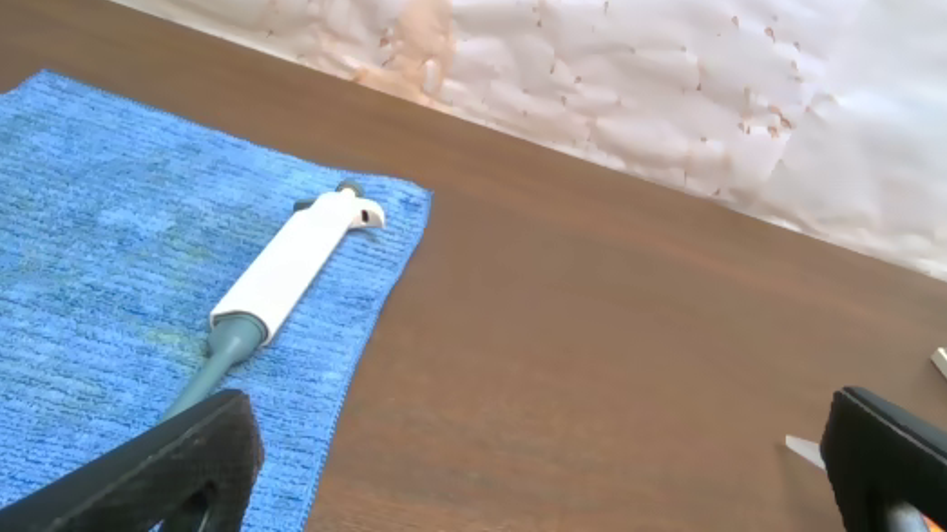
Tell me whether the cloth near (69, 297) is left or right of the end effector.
Left.
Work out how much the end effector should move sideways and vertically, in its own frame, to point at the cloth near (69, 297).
22.8 cm to the left / 8.7 cm down.
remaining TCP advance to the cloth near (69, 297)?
14.4 cm.
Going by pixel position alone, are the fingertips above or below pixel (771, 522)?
Above.
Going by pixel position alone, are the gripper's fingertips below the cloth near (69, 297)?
Yes.
